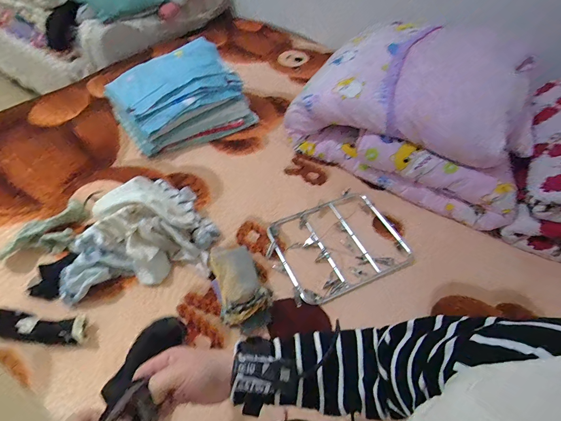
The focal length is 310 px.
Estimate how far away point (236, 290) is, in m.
0.628
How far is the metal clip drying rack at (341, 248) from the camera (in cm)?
81.3
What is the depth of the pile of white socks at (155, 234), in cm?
73.0
